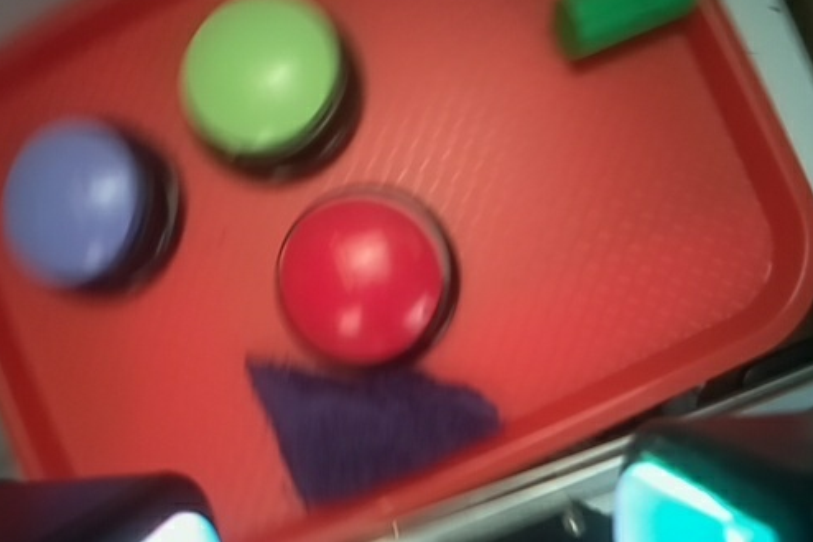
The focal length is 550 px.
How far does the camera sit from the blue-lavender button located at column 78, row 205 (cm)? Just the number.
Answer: 24.8
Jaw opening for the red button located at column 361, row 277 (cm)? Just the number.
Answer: 8.0
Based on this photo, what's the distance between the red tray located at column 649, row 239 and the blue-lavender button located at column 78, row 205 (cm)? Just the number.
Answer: 27.4
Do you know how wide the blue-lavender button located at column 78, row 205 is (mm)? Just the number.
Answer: 83
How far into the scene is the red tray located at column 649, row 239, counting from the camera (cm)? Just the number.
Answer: 26.3
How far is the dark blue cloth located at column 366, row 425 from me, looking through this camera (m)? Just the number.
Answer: 0.253
